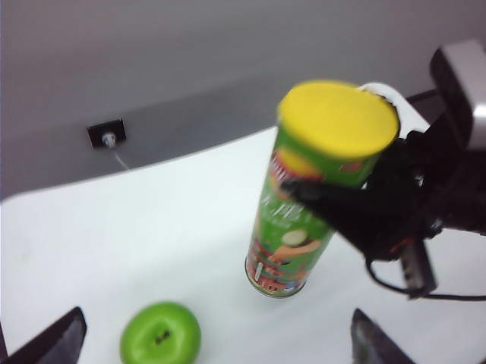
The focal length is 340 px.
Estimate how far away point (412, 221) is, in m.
0.21
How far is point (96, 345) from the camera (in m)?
0.38
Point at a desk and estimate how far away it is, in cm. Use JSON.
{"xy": [115, 243], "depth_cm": 44.5}
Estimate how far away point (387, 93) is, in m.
0.68
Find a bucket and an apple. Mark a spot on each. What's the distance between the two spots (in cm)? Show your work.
Bucket: at (300, 228), depth ~ 26.0 cm
Apple: at (161, 343), depth ~ 33.5 cm
Offset across the image ~ 17.3 cm
Depth offset = 33.5 - 26.0 = 7.5 cm
Total distance = sqrt(offset across the image**2 + depth offset**2) = sqrt(17.3**2 + 7.5**2) = 18.9 cm
